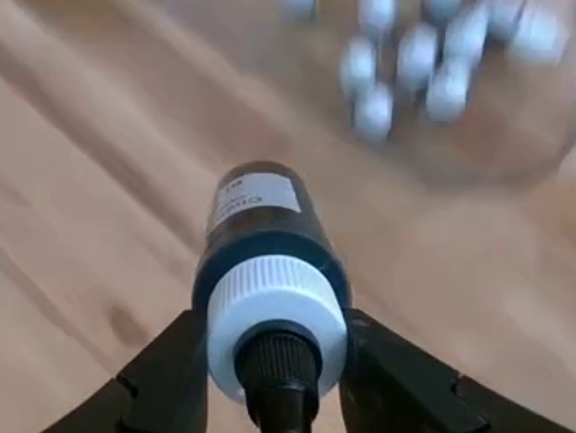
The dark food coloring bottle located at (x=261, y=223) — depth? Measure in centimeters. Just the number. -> 12.1
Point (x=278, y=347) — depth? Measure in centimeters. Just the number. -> 9.2
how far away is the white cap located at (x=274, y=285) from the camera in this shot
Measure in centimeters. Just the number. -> 9.6
